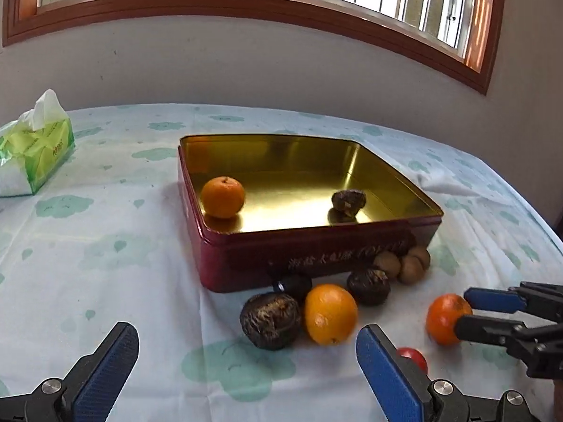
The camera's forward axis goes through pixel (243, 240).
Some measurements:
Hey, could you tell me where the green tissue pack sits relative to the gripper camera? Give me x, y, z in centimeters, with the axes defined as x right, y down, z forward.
(-25.6, -11.9, 26.5)
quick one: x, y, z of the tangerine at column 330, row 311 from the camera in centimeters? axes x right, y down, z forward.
(5.0, 4.0, 16.4)
